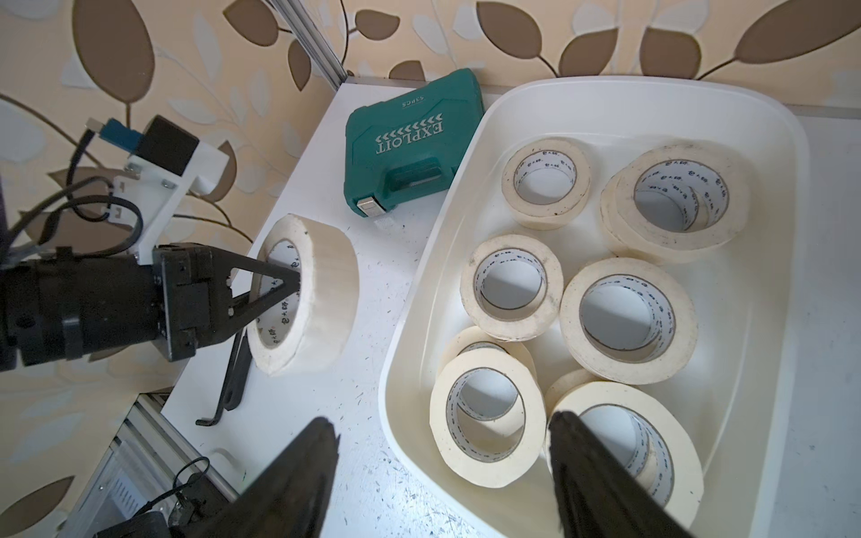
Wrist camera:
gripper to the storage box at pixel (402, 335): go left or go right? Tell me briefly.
From what I can see, left.

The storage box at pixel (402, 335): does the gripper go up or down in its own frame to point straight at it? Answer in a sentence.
Shift down.

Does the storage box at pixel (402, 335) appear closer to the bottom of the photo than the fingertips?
No.

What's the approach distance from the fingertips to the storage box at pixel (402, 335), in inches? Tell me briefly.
Still 8.4 in.

